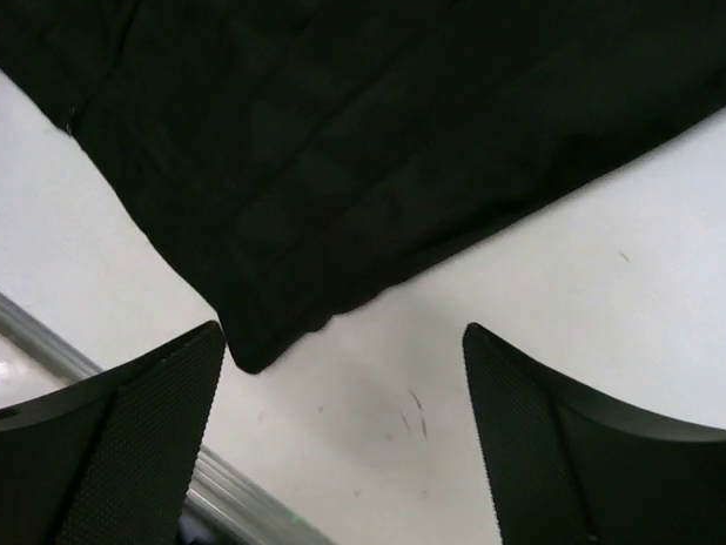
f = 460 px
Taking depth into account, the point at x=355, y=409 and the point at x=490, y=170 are 7.3 in apart.
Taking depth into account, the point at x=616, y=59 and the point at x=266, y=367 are 11.0 in apart.
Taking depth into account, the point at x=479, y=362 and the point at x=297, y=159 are 7.4 in apart.
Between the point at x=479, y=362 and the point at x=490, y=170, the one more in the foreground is the point at x=479, y=362.
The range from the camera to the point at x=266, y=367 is 12.5 in.
